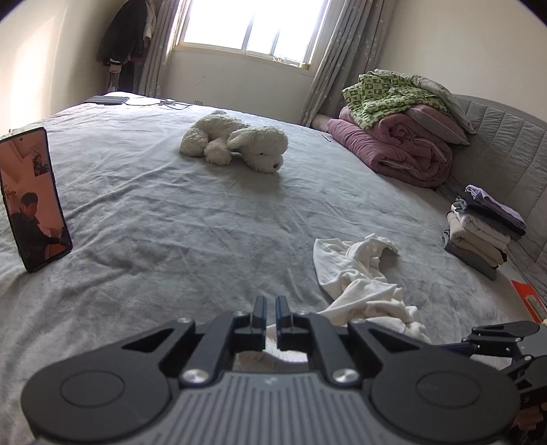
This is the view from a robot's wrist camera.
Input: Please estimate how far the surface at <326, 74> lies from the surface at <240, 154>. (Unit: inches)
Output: 78.7 inches.
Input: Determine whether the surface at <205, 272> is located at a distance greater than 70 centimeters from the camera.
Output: No.
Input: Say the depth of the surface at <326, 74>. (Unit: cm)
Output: 202.0 centimeters.
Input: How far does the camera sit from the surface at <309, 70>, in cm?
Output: 212.5 centimeters.
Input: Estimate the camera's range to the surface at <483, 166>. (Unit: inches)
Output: 34.5 inches.
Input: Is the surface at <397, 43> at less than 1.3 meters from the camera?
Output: No.
